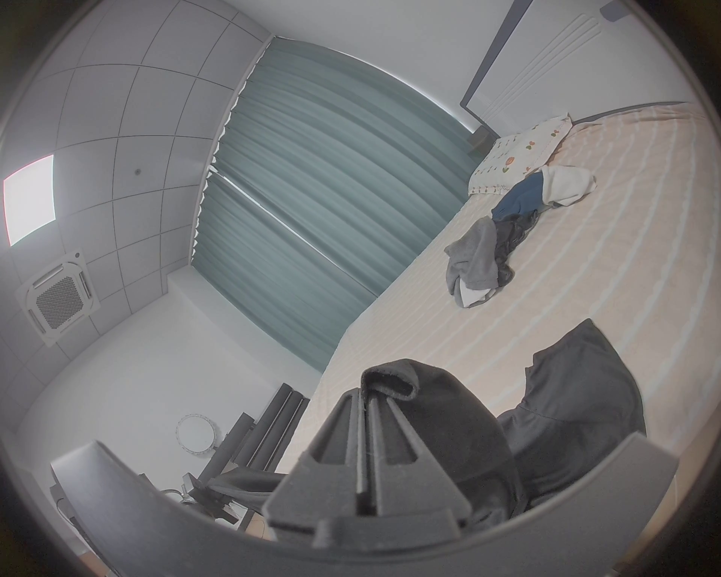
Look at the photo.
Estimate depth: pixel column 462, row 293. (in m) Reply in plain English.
About 0.51 metres from the camera.
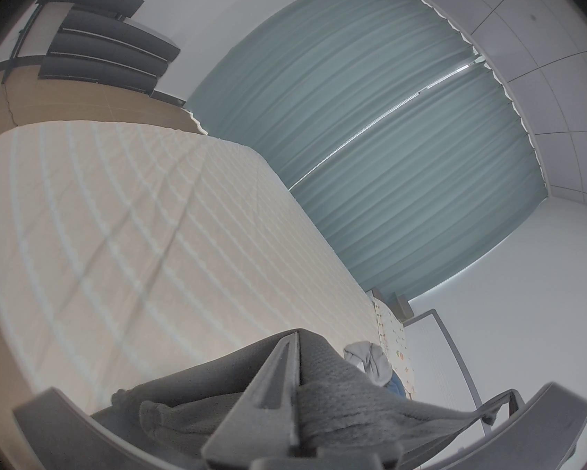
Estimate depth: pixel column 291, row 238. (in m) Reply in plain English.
About 0.87 metres from the camera.
